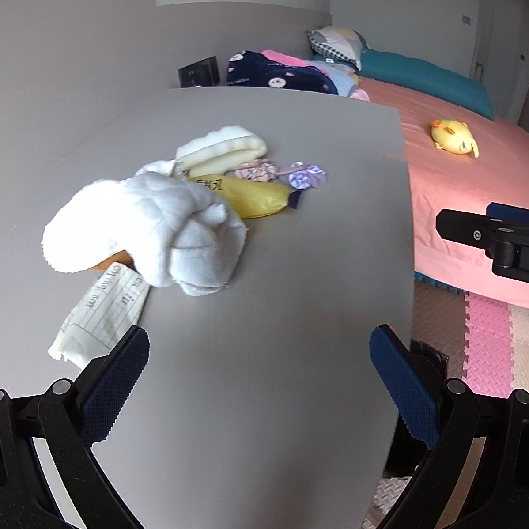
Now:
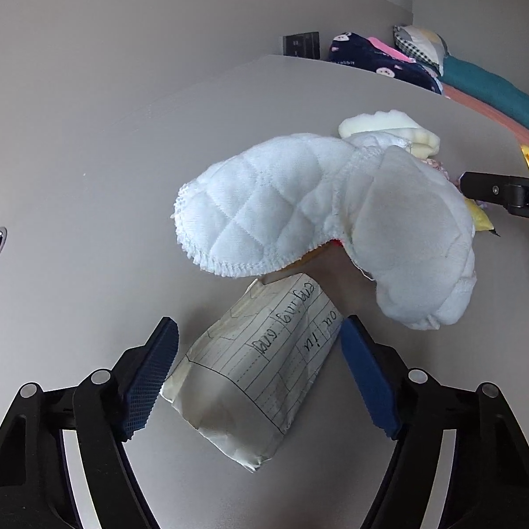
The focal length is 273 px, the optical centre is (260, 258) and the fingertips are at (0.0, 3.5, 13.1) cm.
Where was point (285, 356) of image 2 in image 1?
[106, 308]
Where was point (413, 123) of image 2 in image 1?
[244, 133]
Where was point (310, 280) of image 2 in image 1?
[118, 264]
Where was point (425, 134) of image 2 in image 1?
[245, 141]
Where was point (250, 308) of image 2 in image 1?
[89, 288]
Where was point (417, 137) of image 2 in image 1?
[235, 145]
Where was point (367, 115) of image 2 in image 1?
[199, 138]
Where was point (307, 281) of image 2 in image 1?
[116, 265]
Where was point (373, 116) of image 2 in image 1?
[204, 138]
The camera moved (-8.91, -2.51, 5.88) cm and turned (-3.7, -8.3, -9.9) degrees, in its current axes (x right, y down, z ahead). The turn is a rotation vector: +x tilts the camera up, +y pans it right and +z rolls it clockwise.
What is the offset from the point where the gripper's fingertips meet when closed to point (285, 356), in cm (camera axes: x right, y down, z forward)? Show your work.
In image 1: (106, 308)
Lens distortion: too large to triangulate
Estimated depth ≈ 10.0 cm
Right of the camera ≈ 0.9 cm
Down from the camera ≈ 3.8 cm
Offset = (right, down, depth) − fingertips = (0.9, 3.8, 10.0) − (0.0, 3.5, 13.1) = (0.9, 0.3, -3.1) cm
Between the fingers? maybe
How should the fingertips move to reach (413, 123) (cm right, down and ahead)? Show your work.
In image 1: (244, 133)
Lens distortion: too large to triangulate
Estimated depth ≈ 18.3 cm
Right of the camera ≈ 12.9 cm
Down from the camera ≈ -11.4 cm
Offset = (right, down, depth) − fingertips = (12.9, -11.4, 18.3) − (0.0, 3.5, 13.1) = (12.9, -14.9, 5.2) cm
Between the fingers? no
